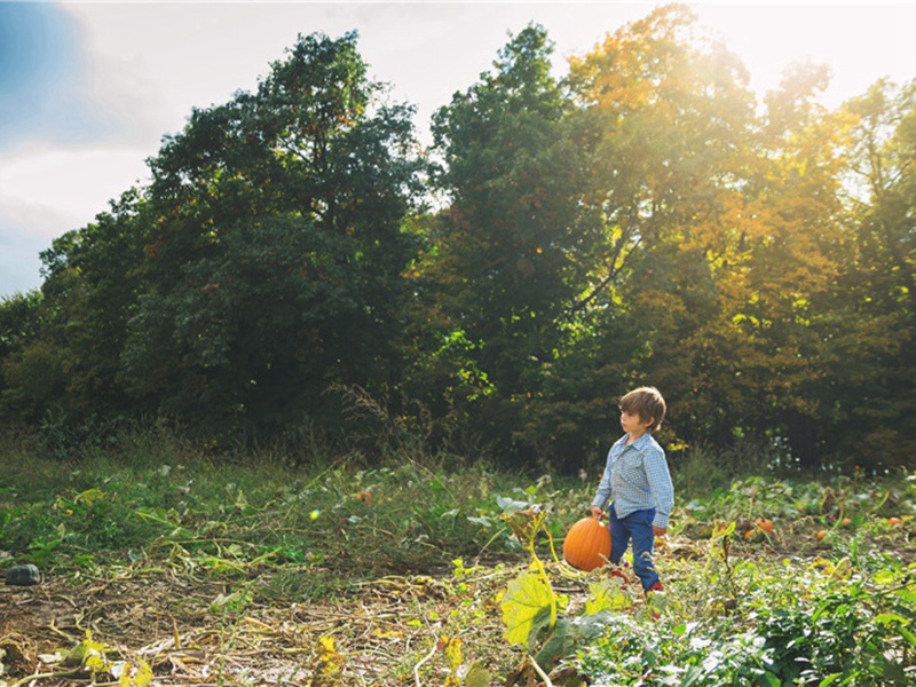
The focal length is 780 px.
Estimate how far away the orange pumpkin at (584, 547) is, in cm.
412.1
